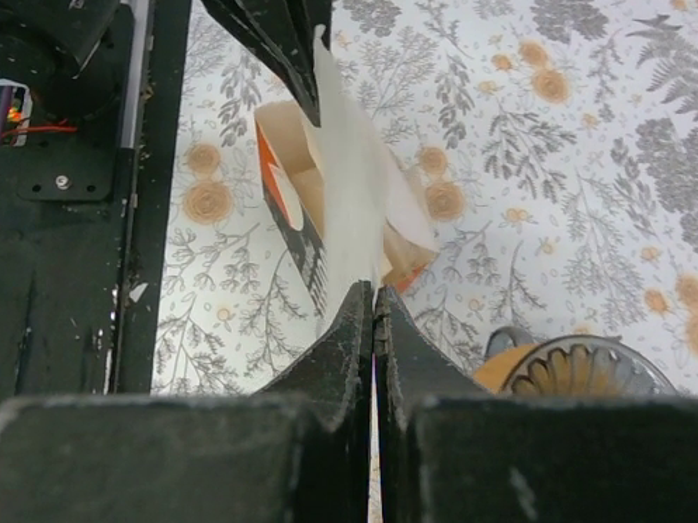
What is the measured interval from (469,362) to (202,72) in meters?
0.347

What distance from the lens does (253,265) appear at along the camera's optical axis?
0.449 m

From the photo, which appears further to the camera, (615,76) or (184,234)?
(615,76)

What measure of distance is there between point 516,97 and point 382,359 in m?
0.494

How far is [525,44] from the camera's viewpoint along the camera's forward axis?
55.2cm

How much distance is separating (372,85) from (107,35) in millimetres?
242

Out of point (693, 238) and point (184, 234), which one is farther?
point (693, 238)

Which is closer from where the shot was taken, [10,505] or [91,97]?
[10,505]

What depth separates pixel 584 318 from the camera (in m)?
0.462

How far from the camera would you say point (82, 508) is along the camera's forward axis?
3.2 cm

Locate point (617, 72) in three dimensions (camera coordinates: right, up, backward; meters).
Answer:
(0.283, 0.199, -0.553)

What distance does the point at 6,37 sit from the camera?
13.60 inches

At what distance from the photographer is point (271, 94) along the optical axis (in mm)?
501

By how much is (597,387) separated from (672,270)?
0.244m

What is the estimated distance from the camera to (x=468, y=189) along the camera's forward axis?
49.0 cm

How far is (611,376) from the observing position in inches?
11.66

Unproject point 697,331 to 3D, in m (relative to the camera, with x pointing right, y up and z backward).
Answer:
(0.307, -0.062, -0.469)

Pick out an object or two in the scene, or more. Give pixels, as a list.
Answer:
- filter (349, 173)
